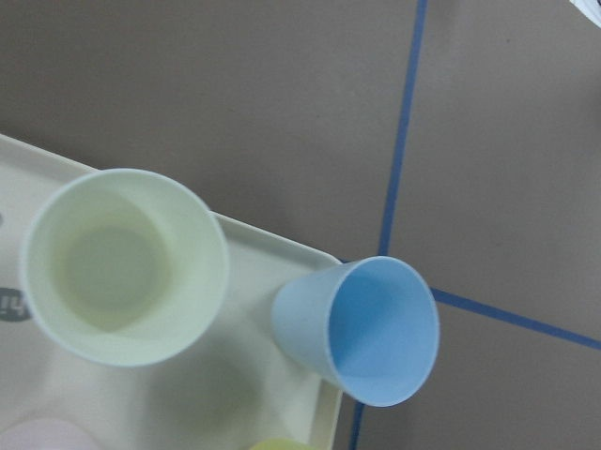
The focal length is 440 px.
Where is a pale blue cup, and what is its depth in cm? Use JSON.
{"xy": [358, 321], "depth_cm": 28.9}
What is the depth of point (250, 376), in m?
0.271
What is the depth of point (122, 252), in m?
0.243
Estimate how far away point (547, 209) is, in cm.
45.3
